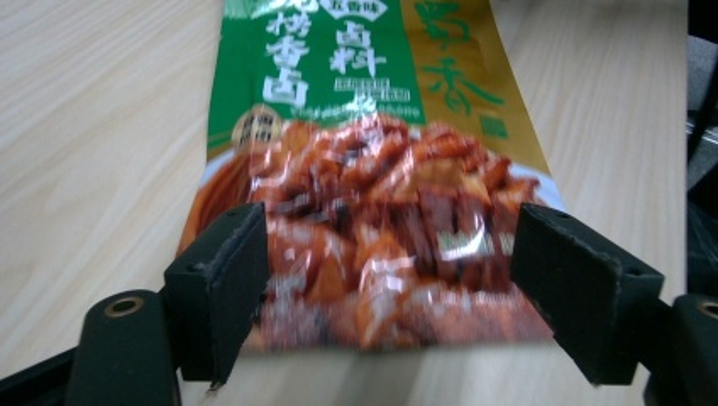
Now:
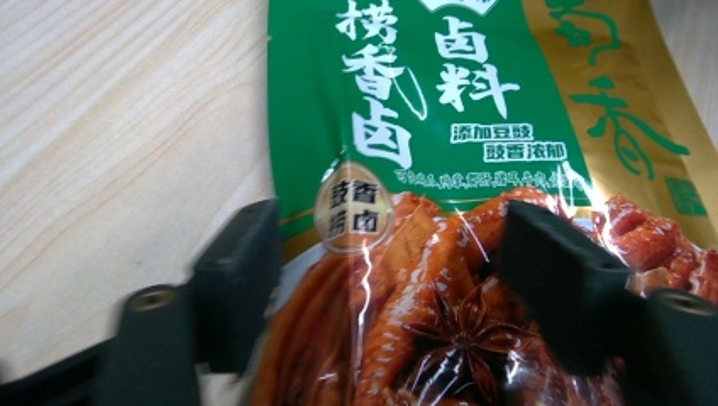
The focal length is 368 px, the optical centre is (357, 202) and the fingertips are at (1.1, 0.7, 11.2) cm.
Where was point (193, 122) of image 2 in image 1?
[169, 84]
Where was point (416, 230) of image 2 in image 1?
[297, 140]
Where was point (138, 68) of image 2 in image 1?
[134, 53]
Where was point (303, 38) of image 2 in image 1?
[244, 34]
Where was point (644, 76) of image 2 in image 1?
[481, 58]
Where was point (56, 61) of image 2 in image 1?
[78, 49]
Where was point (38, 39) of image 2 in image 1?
[66, 37]
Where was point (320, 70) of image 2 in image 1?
[250, 53]
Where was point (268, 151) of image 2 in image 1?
[209, 102]
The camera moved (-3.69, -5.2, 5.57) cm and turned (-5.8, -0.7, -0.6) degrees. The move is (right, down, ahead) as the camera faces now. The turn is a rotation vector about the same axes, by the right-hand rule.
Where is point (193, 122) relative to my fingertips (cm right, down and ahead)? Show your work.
Match in image 1: (169, 84)
Lens distortion: small
With the camera's turn undone = (169, 84) rotated by (5.8, 0.7, 0.6) degrees = (169, 40)
Disparity in y = 40 - 122 = -82 px
Pixels from centre = 40 - 202 = -162 px
Depth = (focal length * move down - pixels from centre * move ahead) / disparity = (368 * (-5.2) - (-162) * 5.57) / (-82) = (-1913.6 - (-902.34)) / (-82) = -1011.26 / (-82) = 12.3 cm
Right of the camera = (x - centre x) * depth / focal length = (193 - 357) * 12.3 / 368 = -5.5 cm
Down from the camera = (y - centre y) * depth / focal length = (122 - 202) * 12.3 / 368 = -2.7 cm
From the fingertips = (right, down, depth) - fingertips = (-5.5, -2.7, 12.3) - (1.1, 0.7, 11.2) = (-6.6, -3.4, 1.1) cm
Would closing now pinch that exact spot? no
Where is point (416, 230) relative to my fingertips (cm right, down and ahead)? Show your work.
Match in image 1: (297, 140)
Lens distortion: small
With the camera's turn undone = (297, 140) rotated by (5.8, 0.7, 0.6) degrees = (301, 100)
Disparity in y = 100 - 230 = -130 px
Pixels from centre = 100 - 202 = -102 px
Depth = (focal length * move down - pixels from centre * move ahead) / disparity = (368 * (-5.2) - (-102) * 5.57) / (-130) = (-1913.6 - (-568.14)) / (-130) = -1345.46 / (-130) = 10.3 cm
Right of the camera = (x - centre x) * depth / focal length = (416 - 357) * 10.3 / 368 = 1.7 cm
Down from the camera = (y - centre y) * depth / focal length = (230 - 202) * 10.3 / 368 = 0.8 cm
From the fingertips = (right, down, depth) - fingertips = (1.7, 0.8, 10.3) - (1.1, 0.7, 11.2) = (0.6, 0.1, -0.9) cm
Would closing now pinch that exact spot? yes
